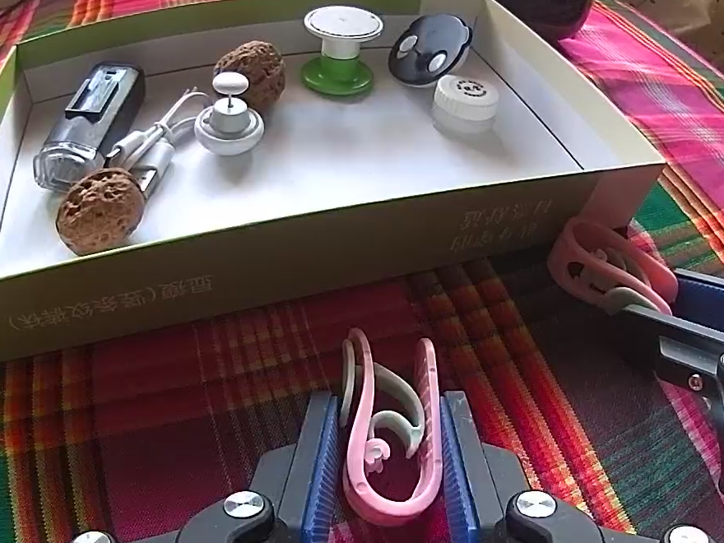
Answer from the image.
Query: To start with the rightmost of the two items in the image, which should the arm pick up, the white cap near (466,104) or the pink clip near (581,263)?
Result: The pink clip.
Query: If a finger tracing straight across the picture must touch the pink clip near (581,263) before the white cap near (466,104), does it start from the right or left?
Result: Right.
